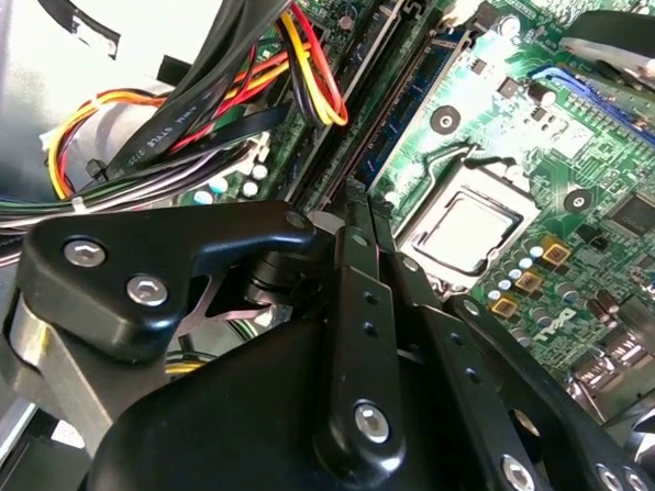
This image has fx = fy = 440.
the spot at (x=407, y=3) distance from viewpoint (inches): 5.4
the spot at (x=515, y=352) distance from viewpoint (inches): 4.3
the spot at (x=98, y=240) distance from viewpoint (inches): 3.0
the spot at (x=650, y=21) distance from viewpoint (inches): 4.1
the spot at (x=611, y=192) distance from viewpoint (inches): 7.5
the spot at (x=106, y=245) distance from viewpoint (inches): 3.0
